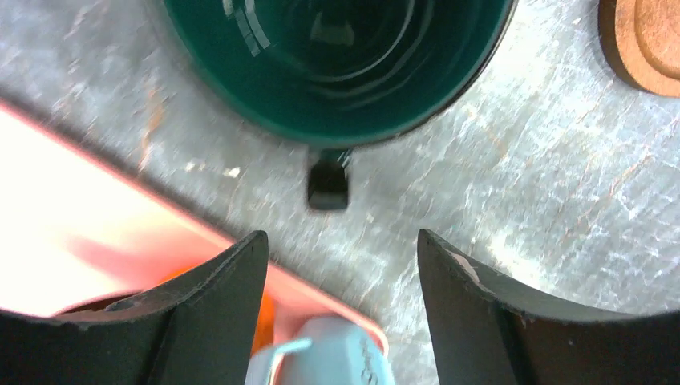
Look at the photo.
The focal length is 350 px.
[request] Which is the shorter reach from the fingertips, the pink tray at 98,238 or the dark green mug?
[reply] dark green mug
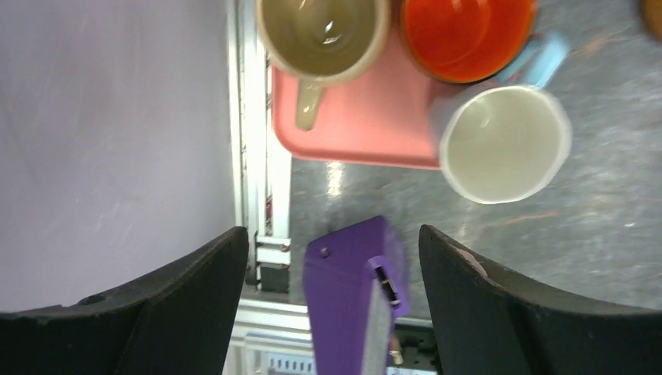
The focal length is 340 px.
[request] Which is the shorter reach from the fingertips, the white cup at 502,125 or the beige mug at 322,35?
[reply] white cup
